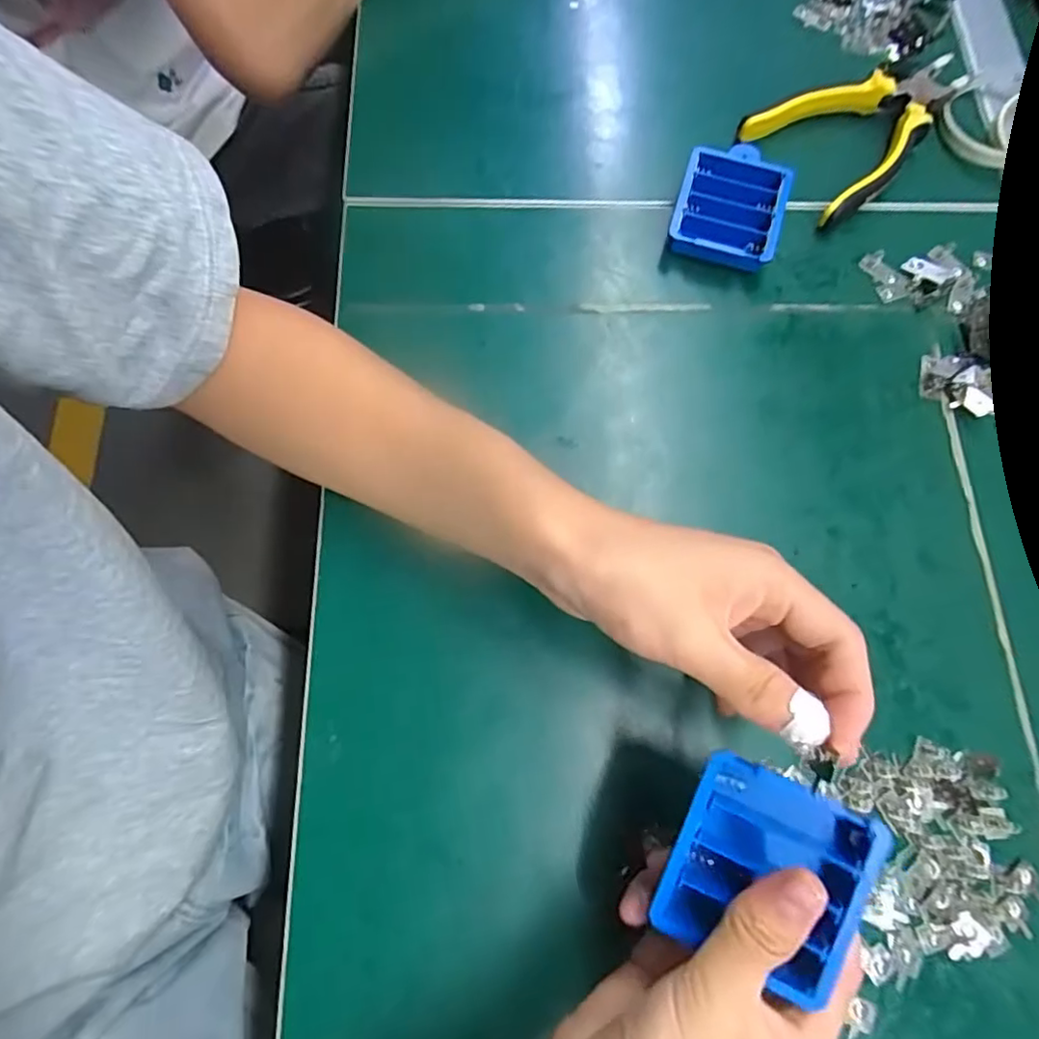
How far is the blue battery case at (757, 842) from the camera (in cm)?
22.8
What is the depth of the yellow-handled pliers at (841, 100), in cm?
41.0
